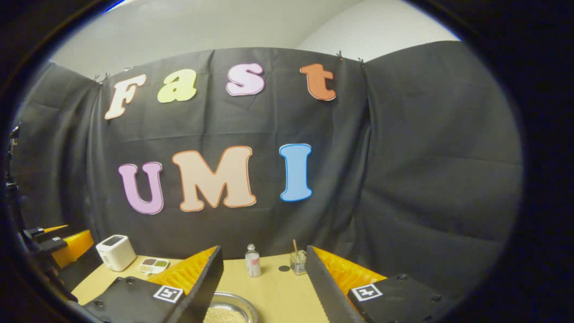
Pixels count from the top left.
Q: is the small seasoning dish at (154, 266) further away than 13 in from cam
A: yes
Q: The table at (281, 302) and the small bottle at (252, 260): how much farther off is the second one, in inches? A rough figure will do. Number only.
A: 7
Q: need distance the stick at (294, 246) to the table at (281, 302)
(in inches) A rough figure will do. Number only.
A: 13
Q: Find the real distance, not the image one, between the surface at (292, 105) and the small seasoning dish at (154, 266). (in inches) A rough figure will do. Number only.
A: 47
